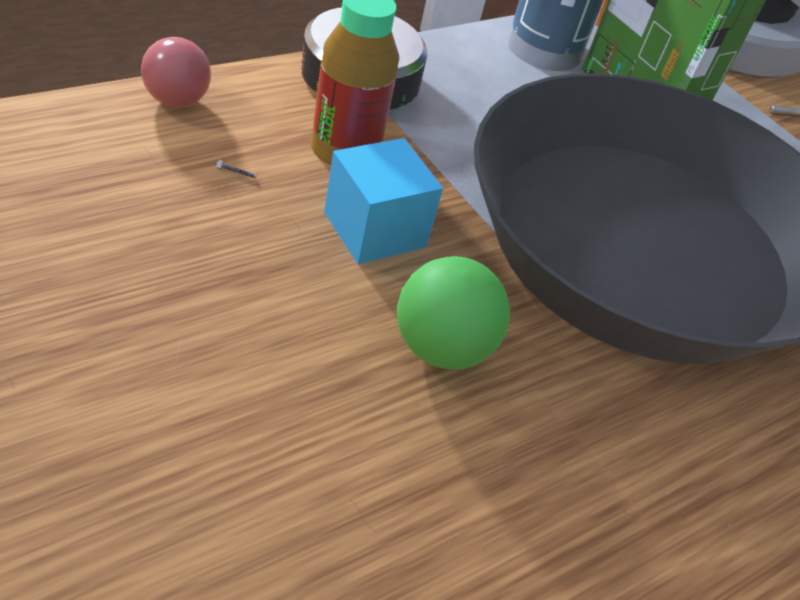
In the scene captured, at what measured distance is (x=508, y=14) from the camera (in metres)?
2.516

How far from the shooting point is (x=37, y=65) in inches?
76.73

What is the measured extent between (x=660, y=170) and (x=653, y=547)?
0.291 m

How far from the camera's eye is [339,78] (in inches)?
19.28

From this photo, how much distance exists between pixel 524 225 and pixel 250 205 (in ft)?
0.545

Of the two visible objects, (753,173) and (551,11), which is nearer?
(753,173)

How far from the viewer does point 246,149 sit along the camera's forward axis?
53.0 cm

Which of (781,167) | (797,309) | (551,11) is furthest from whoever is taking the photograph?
(551,11)

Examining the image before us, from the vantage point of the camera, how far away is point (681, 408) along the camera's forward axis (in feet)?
1.481

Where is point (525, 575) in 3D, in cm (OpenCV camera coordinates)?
(5.5, 12.0, 37.1)

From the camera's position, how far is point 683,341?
0.428 m

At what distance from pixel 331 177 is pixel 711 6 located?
0.279m

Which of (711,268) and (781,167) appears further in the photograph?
(781,167)

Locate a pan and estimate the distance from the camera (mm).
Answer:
[646, 215], 552 mm

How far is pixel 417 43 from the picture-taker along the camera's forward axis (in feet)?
1.916

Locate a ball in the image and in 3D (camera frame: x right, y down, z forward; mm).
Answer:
(176, 72), at (-135, -138, 515)

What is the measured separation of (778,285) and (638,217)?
0.095 m

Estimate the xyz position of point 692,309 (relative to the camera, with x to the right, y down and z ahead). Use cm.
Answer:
(17.2, 0.6, 49.9)

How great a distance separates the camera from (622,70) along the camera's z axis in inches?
24.91
